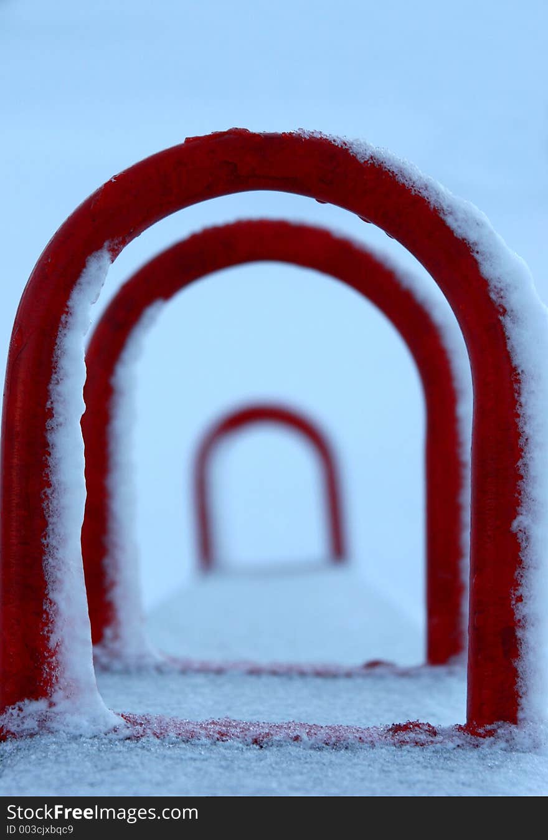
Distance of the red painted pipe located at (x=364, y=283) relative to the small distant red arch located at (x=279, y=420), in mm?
1327 mm
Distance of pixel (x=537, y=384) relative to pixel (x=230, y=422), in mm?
1636 mm
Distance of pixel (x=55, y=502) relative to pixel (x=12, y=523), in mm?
44 mm
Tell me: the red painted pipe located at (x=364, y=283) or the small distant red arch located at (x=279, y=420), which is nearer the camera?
the red painted pipe
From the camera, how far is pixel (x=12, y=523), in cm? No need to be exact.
121 cm
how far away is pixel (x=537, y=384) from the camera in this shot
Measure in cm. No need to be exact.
119 cm
